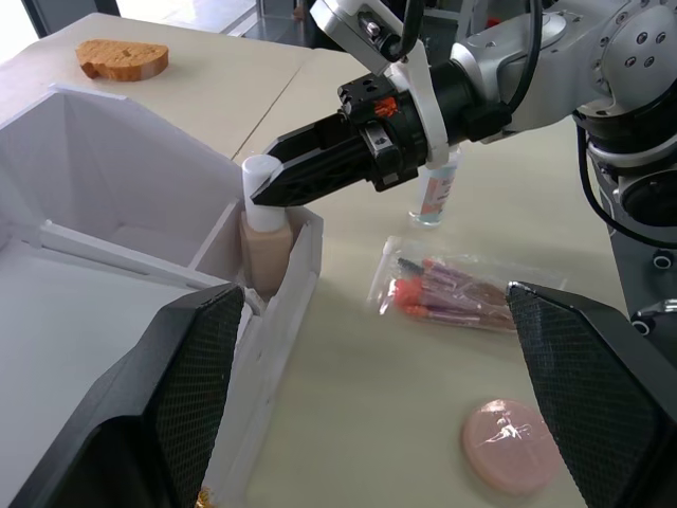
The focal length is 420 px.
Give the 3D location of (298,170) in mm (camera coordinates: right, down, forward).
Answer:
(-22, -46, 234)

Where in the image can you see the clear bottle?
(436,195)

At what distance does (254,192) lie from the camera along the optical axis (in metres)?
0.244

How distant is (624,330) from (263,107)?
0.519 meters

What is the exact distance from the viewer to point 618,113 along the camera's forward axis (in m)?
0.252

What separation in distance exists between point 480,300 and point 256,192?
19.6 centimetres

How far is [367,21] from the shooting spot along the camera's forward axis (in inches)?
7.88

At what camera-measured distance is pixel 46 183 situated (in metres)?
0.263

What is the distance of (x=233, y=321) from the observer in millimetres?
95

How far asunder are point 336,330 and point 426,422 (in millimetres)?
90

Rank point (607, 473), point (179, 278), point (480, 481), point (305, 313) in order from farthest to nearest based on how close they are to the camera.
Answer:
1. point (305, 313)
2. point (480, 481)
3. point (179, 278)
4. point (607, 473)

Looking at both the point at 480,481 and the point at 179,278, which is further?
the point at 480,481

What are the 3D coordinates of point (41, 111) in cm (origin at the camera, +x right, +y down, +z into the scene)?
(-18.6, -8.8, 25.8)

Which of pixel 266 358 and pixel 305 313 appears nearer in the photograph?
pixel 266 358

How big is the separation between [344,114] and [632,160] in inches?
7.61

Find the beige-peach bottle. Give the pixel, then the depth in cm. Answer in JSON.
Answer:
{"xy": [264, 240], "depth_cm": 26.5}

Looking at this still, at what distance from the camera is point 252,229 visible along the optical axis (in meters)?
0.261

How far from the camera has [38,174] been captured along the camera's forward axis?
259 mm

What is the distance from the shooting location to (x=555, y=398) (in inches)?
3.15
